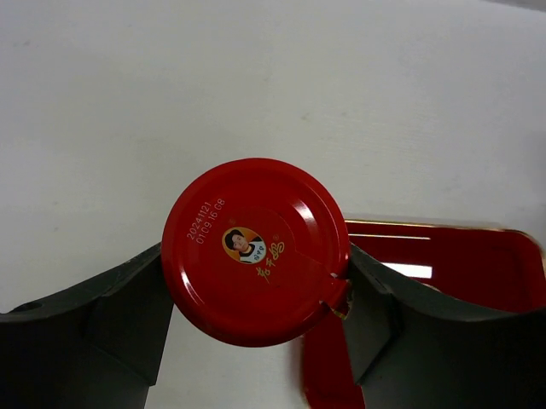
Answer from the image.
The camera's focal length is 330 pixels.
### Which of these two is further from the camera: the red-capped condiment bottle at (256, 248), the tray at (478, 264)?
the tray

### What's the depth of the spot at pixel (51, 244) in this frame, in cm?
29.3 cm.

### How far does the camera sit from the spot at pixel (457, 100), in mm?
About 379 mm from the camera.

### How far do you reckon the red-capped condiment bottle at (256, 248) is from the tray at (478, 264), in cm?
Close to 30.4 cm.

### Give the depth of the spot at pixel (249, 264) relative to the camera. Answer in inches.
Depth: 4.5 in.

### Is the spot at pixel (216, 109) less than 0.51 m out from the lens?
Yep

